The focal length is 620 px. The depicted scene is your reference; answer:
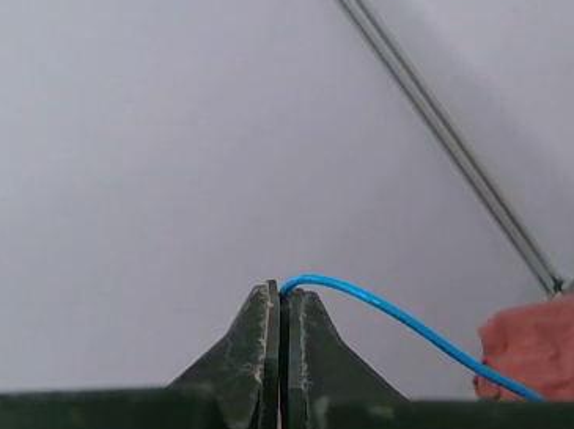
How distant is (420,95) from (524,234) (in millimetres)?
311

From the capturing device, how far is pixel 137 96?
820 millimetres

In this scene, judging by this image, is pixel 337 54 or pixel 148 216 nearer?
pixel 148 216

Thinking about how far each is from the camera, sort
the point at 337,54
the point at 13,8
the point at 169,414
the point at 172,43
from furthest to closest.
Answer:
the point at 337,54 → the point at 172,43 → the point at 13,8 → the point at 169,414

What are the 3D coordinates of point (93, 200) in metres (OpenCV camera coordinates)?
(-0.249, -0.018, 0.799)

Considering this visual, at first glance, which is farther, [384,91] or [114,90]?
[384,91]

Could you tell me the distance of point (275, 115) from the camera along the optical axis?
895 millimetres

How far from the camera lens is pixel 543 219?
99.7 centimetres

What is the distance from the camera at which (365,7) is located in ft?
3.039

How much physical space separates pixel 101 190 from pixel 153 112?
12.5cm

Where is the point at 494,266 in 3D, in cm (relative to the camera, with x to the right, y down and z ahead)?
(35.8, 8.9, 104.9)

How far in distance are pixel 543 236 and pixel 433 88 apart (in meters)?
0.322

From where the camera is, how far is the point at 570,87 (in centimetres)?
76.0

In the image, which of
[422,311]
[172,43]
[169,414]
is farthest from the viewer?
[422,311]

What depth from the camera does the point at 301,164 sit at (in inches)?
35.85

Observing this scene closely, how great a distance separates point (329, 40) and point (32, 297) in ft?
1.807

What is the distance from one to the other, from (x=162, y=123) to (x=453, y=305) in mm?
553

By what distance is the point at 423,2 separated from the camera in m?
0.839

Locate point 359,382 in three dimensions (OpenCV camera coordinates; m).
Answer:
(0.010, 0.023, 0.084)

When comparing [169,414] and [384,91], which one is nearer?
[169,414]

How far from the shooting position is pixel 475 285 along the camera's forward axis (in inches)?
40.67

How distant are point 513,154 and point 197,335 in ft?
1.785

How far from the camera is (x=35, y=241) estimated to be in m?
0.773
